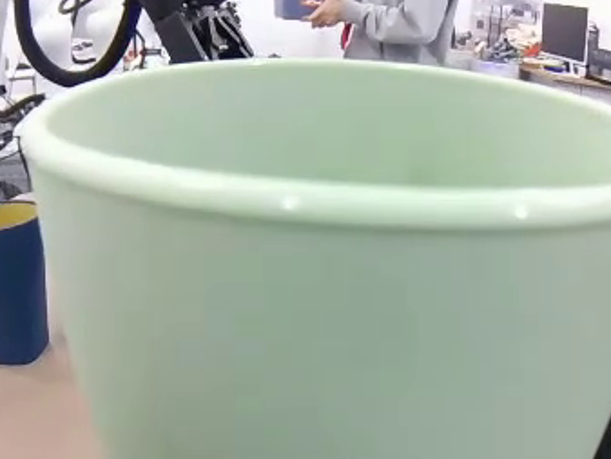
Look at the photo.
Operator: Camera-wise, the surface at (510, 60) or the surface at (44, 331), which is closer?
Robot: The surface at (44, 331)
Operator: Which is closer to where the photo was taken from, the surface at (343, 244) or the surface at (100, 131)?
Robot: The surface at (343, 244)
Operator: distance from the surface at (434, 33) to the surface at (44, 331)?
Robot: 148.5 centimeters
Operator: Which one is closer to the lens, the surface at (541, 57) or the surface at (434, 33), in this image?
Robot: The surface at (434, 33)
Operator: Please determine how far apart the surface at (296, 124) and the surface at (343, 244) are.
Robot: 7.5 centimeters
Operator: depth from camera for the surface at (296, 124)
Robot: 12.6 centimeters
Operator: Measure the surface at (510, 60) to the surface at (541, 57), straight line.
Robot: 21.5 centimeters
